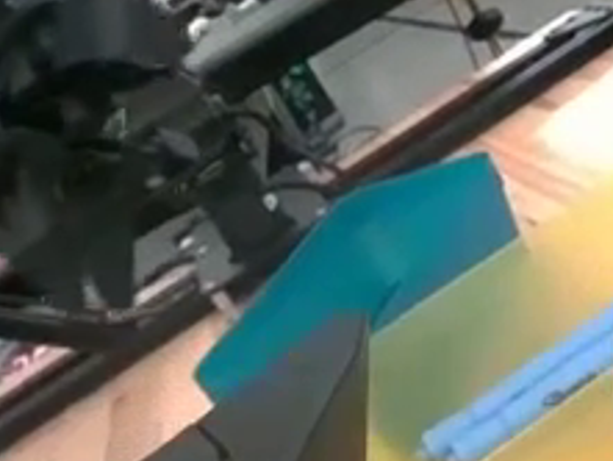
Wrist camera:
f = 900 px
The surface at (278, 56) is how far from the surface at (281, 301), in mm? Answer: Around 559 mm.
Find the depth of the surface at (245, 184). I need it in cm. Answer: The depth is 75.0 cm.
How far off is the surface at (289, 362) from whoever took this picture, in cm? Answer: 9.0 cm or so.
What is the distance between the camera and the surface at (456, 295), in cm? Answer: Around 40.8 cm.
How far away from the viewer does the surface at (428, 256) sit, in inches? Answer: Estimated at 23.0 in.
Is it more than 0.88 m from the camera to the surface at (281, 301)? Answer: no
